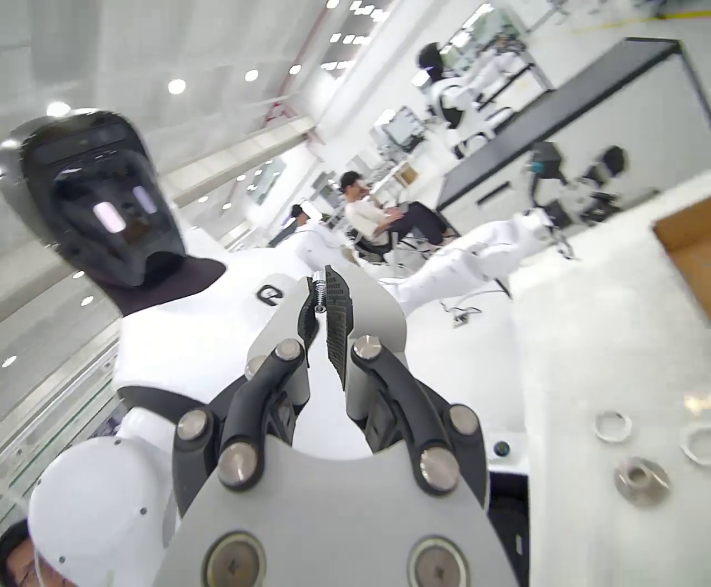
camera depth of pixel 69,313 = 4.205 metres
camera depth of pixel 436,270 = 0.573 metres
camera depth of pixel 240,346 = 0.304 metres
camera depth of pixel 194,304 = 0.331 metres
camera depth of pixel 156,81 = 3.478 metres
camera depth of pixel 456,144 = 1.996 metres
